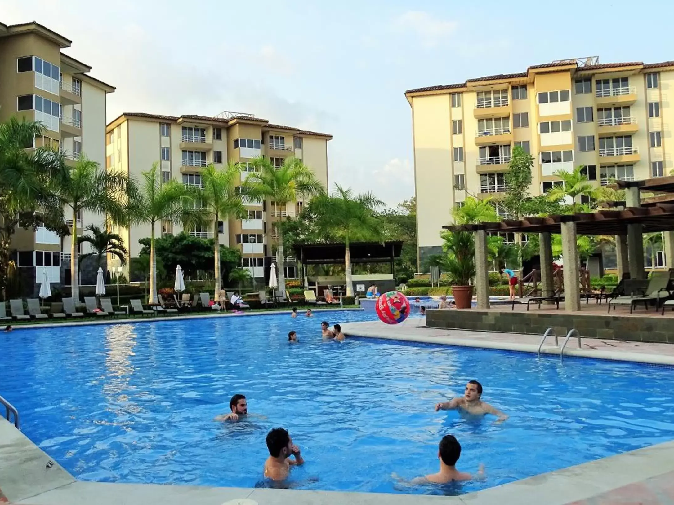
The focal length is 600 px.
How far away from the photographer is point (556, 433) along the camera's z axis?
781 cm

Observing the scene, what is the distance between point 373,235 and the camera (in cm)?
4119

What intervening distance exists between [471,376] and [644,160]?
45.8 metres

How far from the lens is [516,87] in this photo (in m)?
51.7

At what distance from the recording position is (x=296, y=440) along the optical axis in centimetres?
769

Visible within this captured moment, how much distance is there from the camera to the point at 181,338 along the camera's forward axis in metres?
19.7

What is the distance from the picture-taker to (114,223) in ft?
101

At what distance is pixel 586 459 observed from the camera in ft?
22.3

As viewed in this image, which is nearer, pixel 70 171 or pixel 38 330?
pixel 38 330

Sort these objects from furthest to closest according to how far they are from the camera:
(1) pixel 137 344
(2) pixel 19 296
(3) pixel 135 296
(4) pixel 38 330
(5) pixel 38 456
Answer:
(3) pixel 135 296, (2) pixel 19 296, (4) pixel 38 330, (1) pixel 137 344, (5) pixel 38 456

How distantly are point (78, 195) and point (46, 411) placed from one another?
2236 cm

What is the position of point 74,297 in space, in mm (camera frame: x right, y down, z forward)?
(-12389, 2150, 27673)

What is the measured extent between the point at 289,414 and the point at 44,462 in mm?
4538

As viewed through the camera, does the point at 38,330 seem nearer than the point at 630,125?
Yes

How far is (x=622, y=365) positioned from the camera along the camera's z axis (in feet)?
37.7

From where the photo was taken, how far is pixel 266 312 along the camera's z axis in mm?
28940

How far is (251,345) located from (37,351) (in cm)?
596

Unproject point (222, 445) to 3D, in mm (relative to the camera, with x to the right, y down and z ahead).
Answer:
(-1440, 2417, 7455)

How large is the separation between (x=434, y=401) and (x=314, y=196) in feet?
106

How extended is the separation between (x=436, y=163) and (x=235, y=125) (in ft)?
67.4

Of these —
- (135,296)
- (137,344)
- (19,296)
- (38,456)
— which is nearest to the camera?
(38,456)

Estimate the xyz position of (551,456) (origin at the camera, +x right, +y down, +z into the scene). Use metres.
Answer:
(2.41, 2.31, 7.00)

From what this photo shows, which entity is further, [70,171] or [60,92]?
[60,92]
